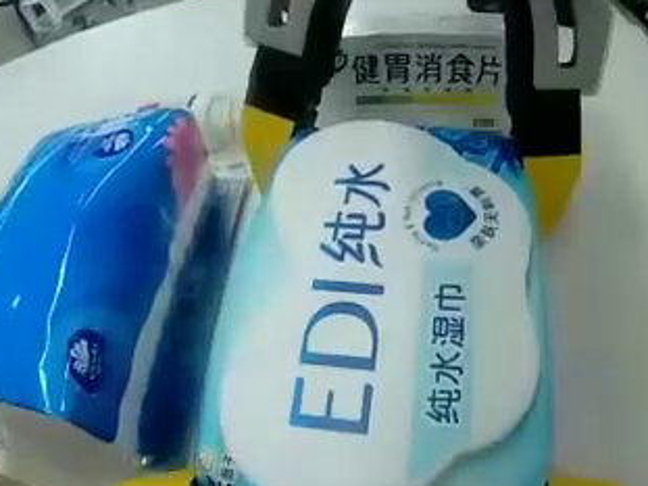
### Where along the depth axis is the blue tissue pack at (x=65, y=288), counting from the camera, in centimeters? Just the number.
12.0

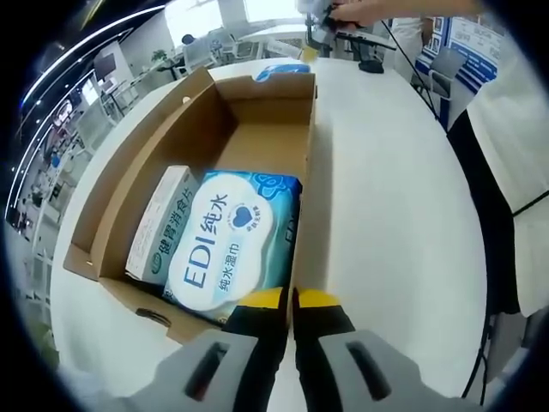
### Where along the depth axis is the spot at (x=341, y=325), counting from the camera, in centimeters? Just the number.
6.6

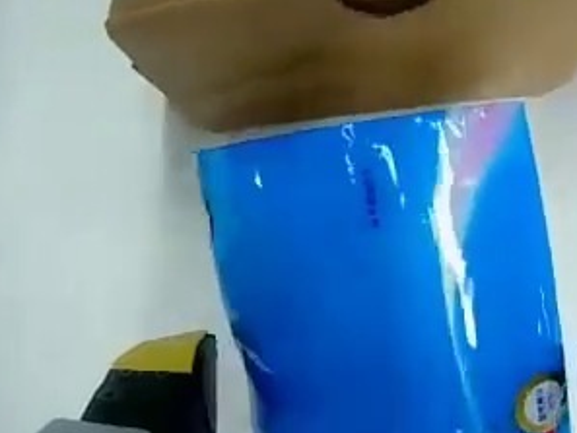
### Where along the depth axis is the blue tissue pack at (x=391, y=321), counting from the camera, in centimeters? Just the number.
8.9

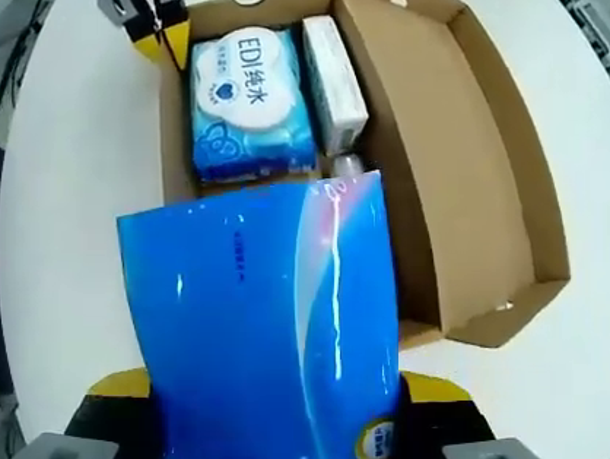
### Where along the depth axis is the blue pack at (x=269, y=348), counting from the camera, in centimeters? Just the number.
8.0

